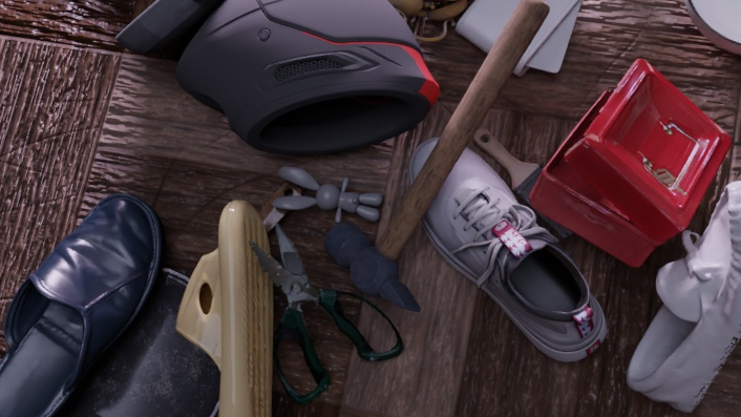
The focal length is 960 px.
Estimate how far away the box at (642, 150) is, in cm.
90.2
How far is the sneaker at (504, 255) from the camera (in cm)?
91.4
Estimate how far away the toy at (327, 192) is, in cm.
99.6
